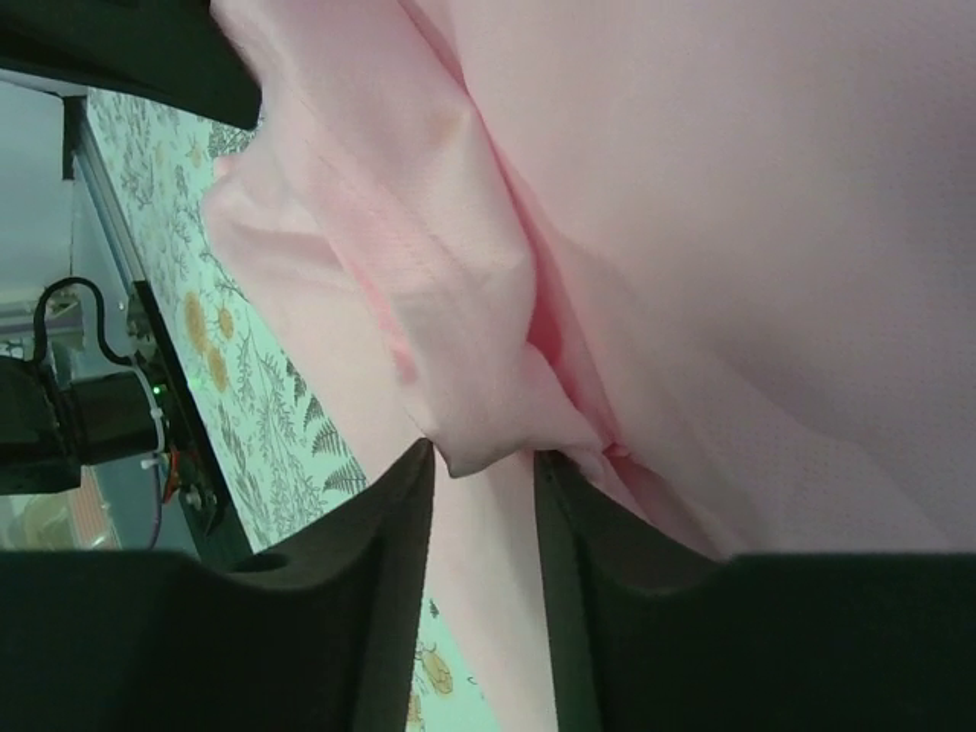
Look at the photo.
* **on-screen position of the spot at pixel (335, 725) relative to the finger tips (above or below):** below
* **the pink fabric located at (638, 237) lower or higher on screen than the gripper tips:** higher
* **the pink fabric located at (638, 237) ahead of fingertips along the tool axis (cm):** 2.9
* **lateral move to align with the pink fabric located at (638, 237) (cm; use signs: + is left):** -3.5
